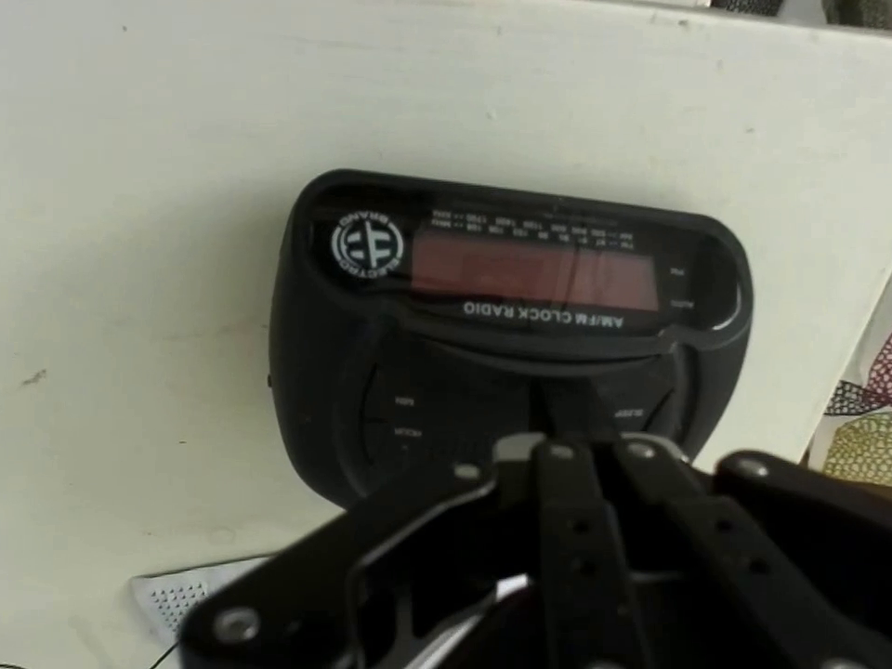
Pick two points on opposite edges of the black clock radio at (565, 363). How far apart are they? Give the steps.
Actual span ~ 13.0 cm
Edge pixels: (270, 329), (735, 383)
Span in the image = sqrt((735 - 270)**2 + (383 - 329)**2) = 468 px
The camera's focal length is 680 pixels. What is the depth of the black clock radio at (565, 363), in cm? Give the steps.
Distance from the camera = focal length * actual span / span in the image = 680 * 13.0 / 468 = 18.9 cm
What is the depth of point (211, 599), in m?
0.09
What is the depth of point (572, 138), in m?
0.19
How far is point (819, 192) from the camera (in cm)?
20.9
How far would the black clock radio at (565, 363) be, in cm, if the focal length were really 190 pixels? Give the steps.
Distance from the camera = focal length * actual span / span in the image = 190 * 13.0 / 468 = 5.3 cm
